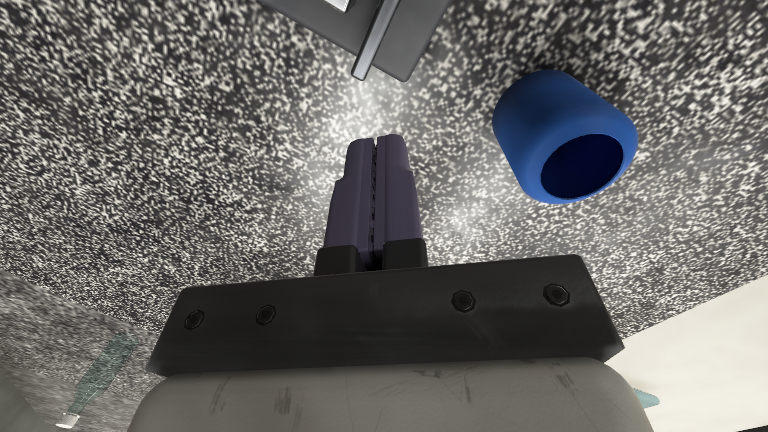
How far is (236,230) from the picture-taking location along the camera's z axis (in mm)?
465

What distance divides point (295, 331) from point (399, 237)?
0.114 ft

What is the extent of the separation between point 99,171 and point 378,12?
17.22 inches

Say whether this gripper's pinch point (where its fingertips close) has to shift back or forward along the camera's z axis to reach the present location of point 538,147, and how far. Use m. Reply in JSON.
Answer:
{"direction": "forward", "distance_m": 0.107}

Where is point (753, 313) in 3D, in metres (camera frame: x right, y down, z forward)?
(0.847, 0.223, 0.693)

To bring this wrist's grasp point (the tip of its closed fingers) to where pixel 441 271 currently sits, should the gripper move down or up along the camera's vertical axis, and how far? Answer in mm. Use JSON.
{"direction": "down", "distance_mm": 31}

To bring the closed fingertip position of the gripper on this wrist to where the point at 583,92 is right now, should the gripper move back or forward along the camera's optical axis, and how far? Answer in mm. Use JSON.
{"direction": "forward", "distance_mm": 115}

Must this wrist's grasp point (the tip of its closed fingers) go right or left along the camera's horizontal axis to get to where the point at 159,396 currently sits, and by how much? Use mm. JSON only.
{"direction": "left", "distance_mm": 44}

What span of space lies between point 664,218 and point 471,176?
10.76 inches

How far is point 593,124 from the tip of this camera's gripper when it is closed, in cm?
18.4

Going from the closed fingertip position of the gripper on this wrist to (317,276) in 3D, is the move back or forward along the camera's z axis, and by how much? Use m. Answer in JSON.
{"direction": "back", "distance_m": 0.058}

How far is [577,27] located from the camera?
0.27 metres

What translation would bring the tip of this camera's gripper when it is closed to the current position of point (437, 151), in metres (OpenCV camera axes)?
(0.064, -0.058, 0.230)

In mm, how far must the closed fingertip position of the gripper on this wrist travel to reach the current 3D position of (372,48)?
128

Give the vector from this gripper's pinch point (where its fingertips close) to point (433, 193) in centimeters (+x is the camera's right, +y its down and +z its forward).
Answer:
(6.6, -1.1, 27.0)

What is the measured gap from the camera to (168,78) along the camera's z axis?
12.63 inches

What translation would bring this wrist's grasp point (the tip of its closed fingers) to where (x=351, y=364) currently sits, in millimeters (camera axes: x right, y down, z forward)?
(-6, 48, -70)

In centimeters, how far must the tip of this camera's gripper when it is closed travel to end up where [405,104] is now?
22.1

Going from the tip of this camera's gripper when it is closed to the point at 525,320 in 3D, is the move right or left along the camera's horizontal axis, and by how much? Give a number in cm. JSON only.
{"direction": "right", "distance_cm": 2.7}

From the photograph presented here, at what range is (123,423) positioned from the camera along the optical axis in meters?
1.22
